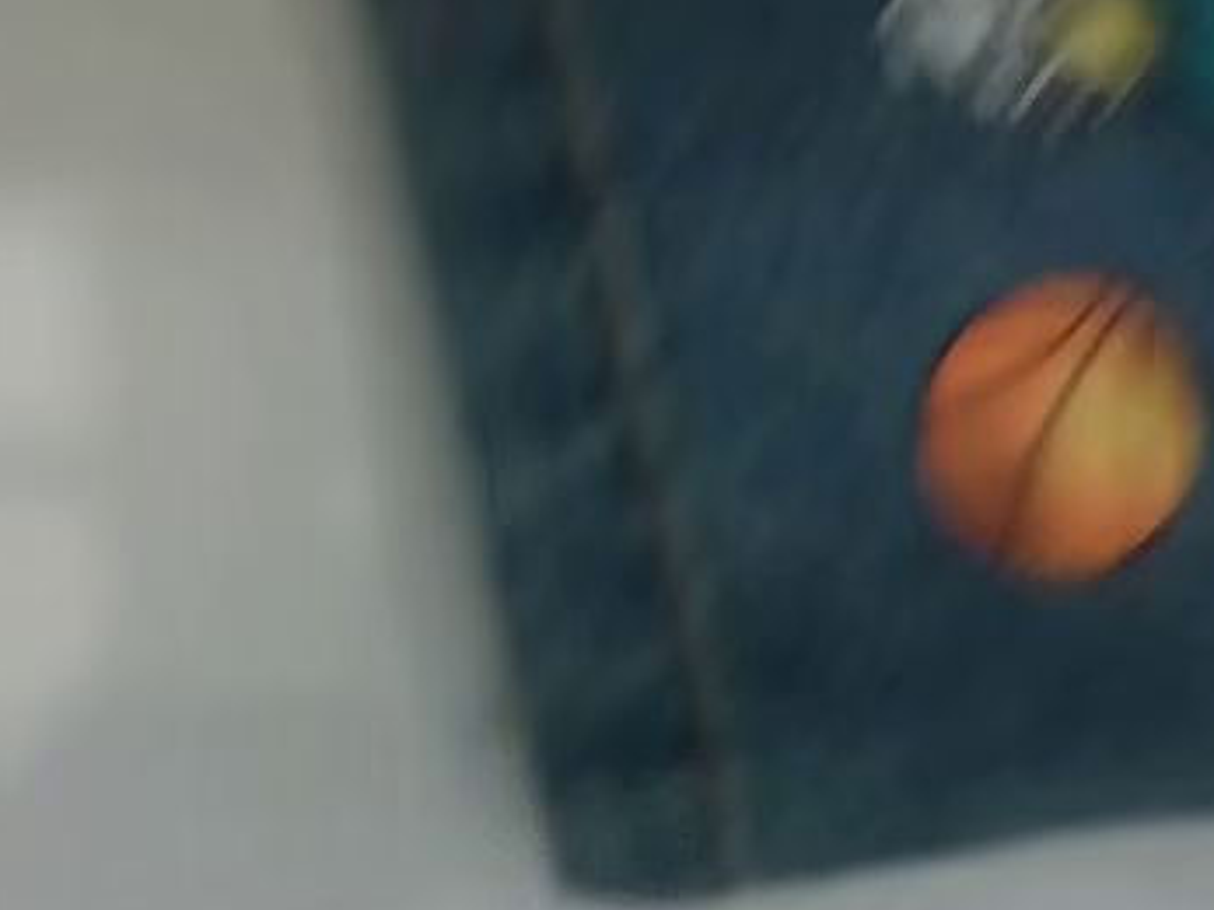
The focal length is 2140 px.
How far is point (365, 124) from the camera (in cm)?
18.9
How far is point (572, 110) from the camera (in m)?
0.190
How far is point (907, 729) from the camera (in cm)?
20.4
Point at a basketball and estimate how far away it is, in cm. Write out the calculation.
Pixel: (1061, 428)
Endpoints: (956, 537), (1169, 324)
Span in pixels = √((1169 − 956)² + (537 − 324)²) = 301 px
Real span ≈ 2.8 cm
Distance from the camera = focal length × real span / span in pixels = 2140 × 2.8 / 301 = 19.9 cm
